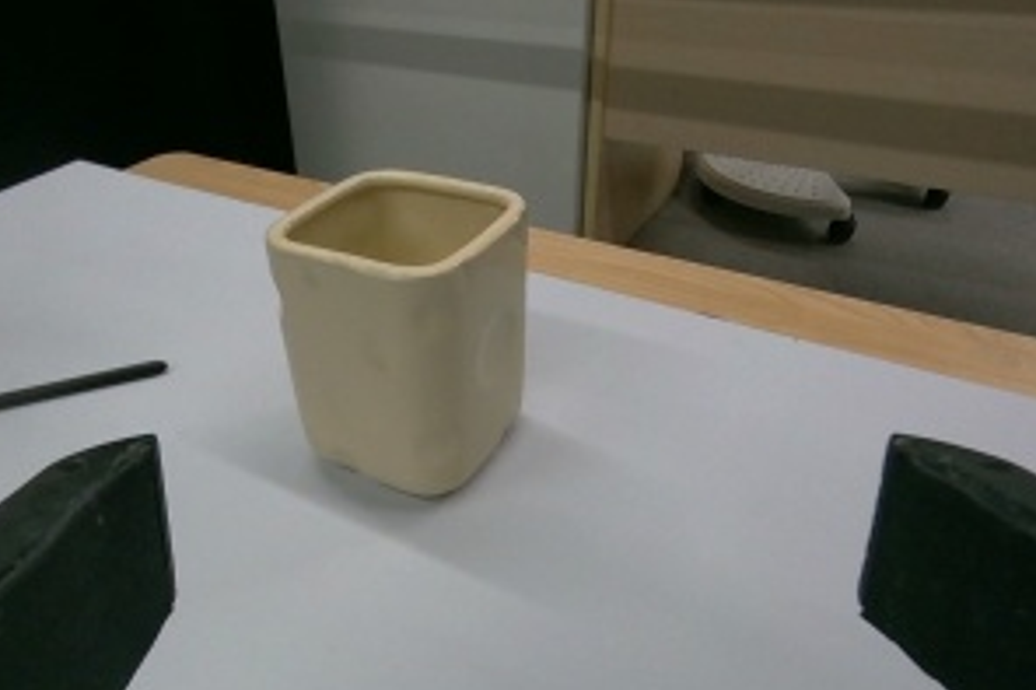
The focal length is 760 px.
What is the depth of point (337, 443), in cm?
31.7
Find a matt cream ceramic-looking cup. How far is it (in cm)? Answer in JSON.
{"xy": [400, 327], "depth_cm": 25.7}
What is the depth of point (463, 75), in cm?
151.8
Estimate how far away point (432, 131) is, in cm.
162.3
